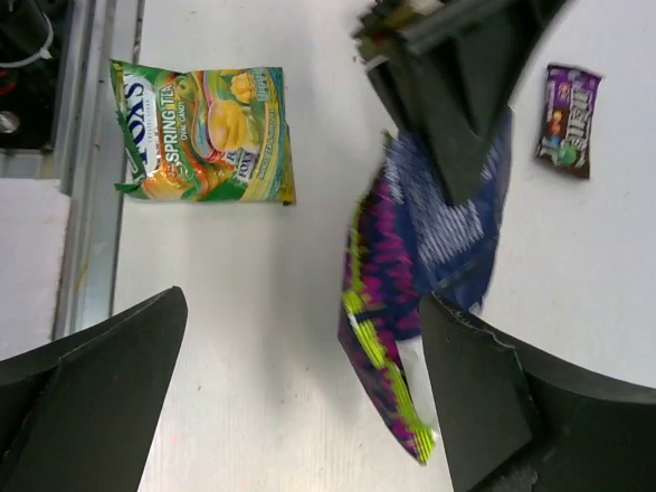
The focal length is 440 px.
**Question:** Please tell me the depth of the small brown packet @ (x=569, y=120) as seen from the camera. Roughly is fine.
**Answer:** 45 cm

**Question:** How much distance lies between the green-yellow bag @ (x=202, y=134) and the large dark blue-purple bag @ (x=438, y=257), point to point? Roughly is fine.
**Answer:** 23 cm

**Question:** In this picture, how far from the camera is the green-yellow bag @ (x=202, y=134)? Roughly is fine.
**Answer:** 36 cm

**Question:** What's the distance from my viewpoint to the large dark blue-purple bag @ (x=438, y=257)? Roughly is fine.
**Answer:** 22 cm

